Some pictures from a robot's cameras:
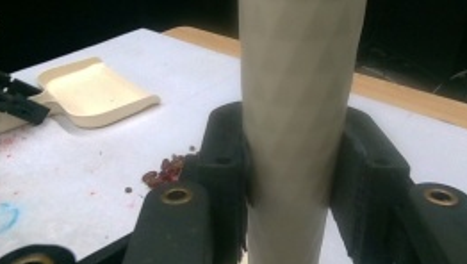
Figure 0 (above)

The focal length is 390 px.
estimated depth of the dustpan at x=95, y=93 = 52.2 centimetres
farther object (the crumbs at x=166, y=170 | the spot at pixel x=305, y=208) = the crumbs at x=166, y=170
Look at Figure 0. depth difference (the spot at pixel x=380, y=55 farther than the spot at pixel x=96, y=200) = 164.2 centimetres
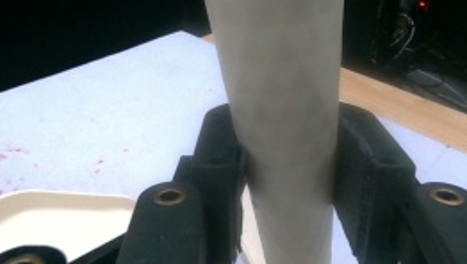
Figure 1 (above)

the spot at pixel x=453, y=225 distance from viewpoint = 6.1 centimetres
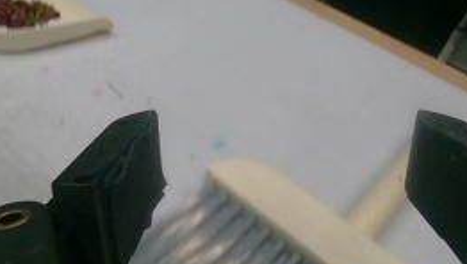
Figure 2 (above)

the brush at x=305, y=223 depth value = 19.4 centimetres
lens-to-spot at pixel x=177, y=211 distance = 19.8 centimetres
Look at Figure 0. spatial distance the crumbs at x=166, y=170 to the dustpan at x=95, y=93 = 20.5 centimetres
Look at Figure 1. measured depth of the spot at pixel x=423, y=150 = 33.2 centimetres
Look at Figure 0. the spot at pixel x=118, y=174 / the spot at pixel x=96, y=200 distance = 3.8 centimetres
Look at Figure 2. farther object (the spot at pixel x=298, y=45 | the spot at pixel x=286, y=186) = the spot at pixel x=298, y=45
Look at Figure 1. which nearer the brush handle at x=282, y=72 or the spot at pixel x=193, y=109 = the brush handle at x=282, y=72
